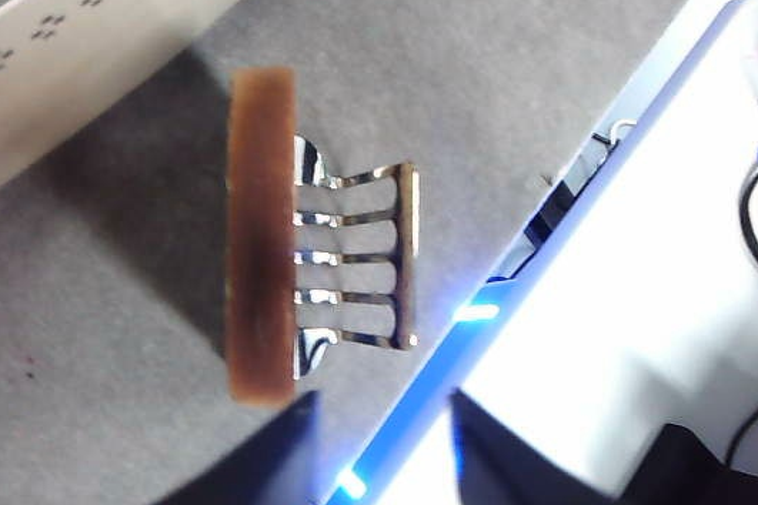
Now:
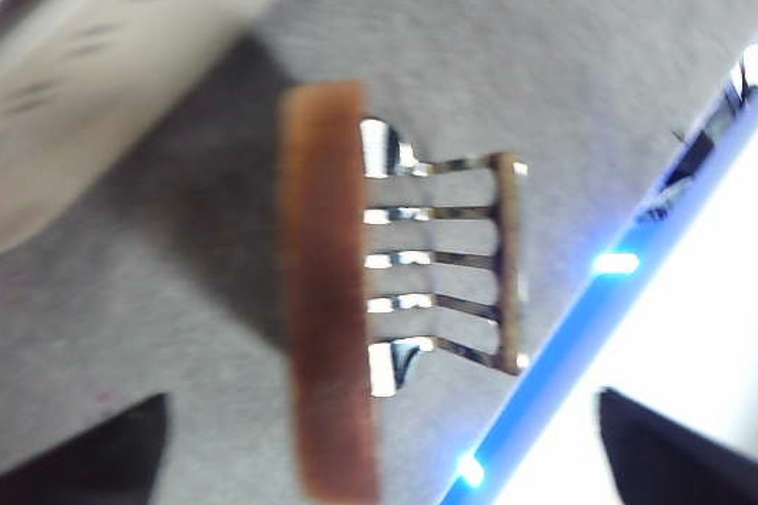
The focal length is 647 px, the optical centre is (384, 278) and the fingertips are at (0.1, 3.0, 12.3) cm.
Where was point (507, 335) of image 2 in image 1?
[403, 319]
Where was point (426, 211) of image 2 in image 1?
[336, 219]
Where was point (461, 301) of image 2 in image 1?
[364, 295]
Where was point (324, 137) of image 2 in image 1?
[266, 104]
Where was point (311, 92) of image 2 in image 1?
[255, 68]
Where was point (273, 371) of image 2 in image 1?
[192, 349]
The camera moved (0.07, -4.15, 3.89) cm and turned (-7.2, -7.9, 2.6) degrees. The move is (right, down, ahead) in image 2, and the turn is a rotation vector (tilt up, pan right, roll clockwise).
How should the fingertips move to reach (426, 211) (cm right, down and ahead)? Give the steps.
In image 1: (336, 219)
Lens distortion: small
Without the rotation = (336, 219) rotated by (7.2, 7.9, -2.6) degrees = (421, 136)
Disparity in y = 136 - 211 = -75 px
Pixels from centre = 136 - 278 = -142 px
Depth = (focal length * move down - pixels from centre * move ahead) / disparity = (647 * (-4.15) - (-142) * 3.89) / (-75) = (-2685.05 - (-552.38)) / (-75) = -2132.67 / (-75) = 28.4 cm
Right of the camera = (x - centre x) * depth / focal length = (426 - 384) * 28.4 / 647 = 1.8 cm
Down from the camera = (y - centre y) * depth / focal length = (211 - 278) * 28.4 / 647 = -2.9 cm
Offset = (right, down, depth) - fingertips = (1.8, -2.9, 28.4) - (0.1, 3.0, 12.3) = (1.7, -5.9, 16.1) cm
Between the fingers? no
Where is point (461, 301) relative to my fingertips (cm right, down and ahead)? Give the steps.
In image 1: (364, 295)
Lens distortion: small
Without the rotation = (364, 295) rotated by (7.2, 7.9, -2.6) degrees = (453, 212)
Disparity in y = 212 - 301 = -89 px
Pixels from centre = 212 - 278 = -66 px
Depth = (focal length * move down - pixels from centre * move ahead) / disparity = (647 * (-4.15) - (-66) * 3.89) / (-89) = (-2685.05 - (-256.74)) / (-89) = -2428.31 / (-89) = 27.3 cm
Right of the camera = (x - centre x) * depth / focal length = (461 - 384) * 27.3 / 647 = 3.2 cm
Down from the camera = (y - centre y) * depth / focal length = (301 - 278) * 27.3 / 647 = 1.0 cm
Offset = (right, down, depth) - fingertips = (3.2, 1.0, 27.3) - (0.1, 3.0, 12.3) = (3.1, -2.0, 15.0) cm
Between the fingers? no
